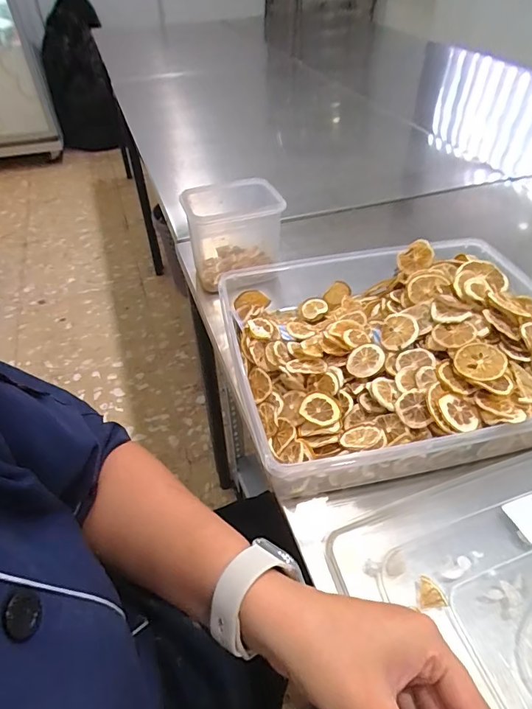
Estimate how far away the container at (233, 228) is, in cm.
62.5
